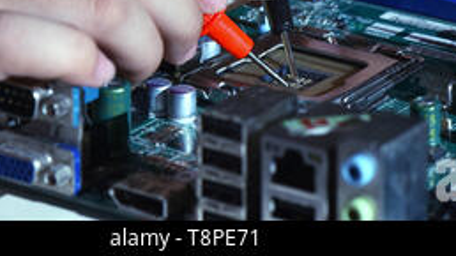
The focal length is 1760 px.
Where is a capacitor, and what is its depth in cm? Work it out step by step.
Pixel: (112, 122)
Endpoints: (106, 159), (117, 82)
Size in the image = sqrt((117 - 106)**2 + (159 - 82)**2) = 78 px
True size ~ 2.4 cm
Depth = focal length * true size / size in the image = 1760 * 2.4 / 78 = 54.2 cm
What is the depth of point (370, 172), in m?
0.464
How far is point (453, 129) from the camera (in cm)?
54.7
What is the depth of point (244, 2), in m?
0.641
